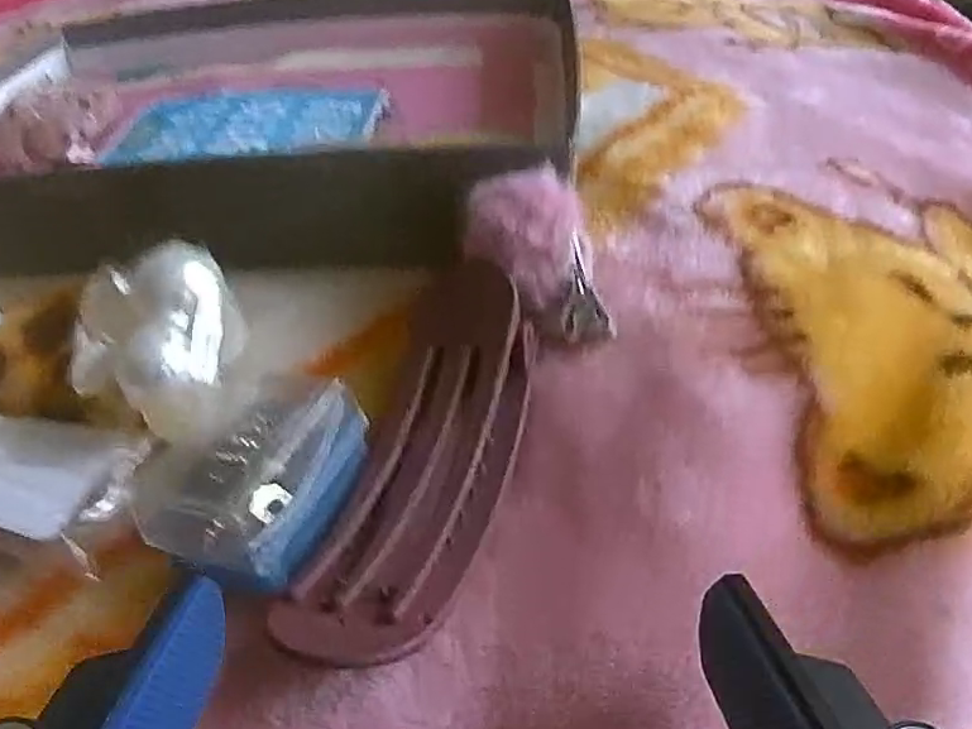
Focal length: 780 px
Comparing the pink pompom clip at pixel 528,220 and the mauve comb clip at pixel 381,585, the smaller distance from the camera belongs to the mauve comb clip.
In reality, the mauve comb clip at pixel 381,585 is 1.1 in wide.
The pink bear blanket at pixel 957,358 has a depth from the camera of 6.6 in.
